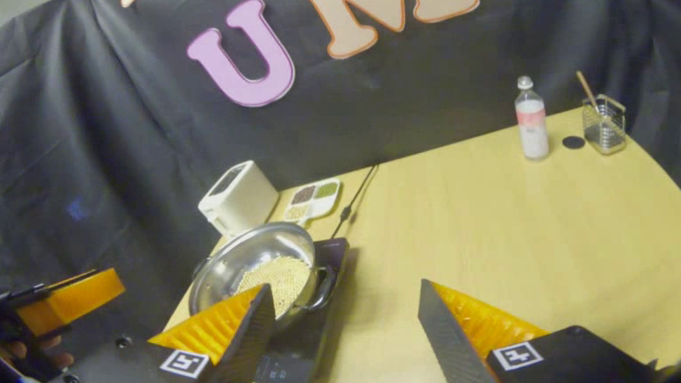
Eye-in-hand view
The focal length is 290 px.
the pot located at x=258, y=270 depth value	51.0 cm.
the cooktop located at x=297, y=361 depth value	33.2 cm.
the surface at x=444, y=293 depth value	11.9 cm.
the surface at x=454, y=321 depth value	9.4 cm.
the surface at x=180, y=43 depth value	58.4 cm.
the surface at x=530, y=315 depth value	28.4 cm.
